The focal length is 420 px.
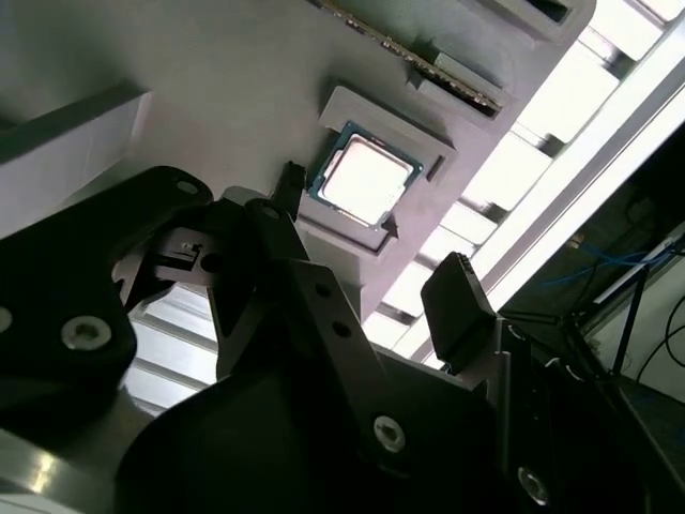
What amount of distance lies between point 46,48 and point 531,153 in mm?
213

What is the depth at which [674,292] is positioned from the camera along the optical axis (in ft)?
3.634

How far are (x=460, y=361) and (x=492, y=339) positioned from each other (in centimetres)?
1.4

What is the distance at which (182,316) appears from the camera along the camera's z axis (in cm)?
25.4

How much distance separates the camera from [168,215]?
93 millimetres

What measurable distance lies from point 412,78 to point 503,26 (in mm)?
39

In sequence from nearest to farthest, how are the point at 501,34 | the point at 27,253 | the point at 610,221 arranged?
the point at 27,253, the point at 501,34, the point at 610,221

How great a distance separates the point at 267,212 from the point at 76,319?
0.058 metres

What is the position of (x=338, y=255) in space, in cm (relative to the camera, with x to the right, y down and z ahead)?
(-0.1, 0.0, 21.9)

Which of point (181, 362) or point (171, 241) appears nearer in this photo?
point (171, 241)

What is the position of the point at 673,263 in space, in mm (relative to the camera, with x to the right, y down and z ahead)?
(838, 23, 1056)

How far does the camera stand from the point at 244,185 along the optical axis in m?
0.200

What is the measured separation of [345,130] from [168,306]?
0.504 feet

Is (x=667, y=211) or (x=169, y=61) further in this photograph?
(x=667, y=211)

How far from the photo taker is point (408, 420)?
0.069 meters

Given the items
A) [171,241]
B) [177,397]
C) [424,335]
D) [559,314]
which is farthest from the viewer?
[559,314]

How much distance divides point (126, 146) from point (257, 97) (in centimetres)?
6.2

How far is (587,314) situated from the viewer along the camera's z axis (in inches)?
47.54

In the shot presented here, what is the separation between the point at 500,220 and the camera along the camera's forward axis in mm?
216

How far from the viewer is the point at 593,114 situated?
0.608 feet

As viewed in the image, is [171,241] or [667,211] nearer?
[171,241]

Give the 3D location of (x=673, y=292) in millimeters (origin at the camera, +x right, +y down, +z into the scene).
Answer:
(879, 101, 1108)

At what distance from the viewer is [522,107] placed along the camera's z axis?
0.178m
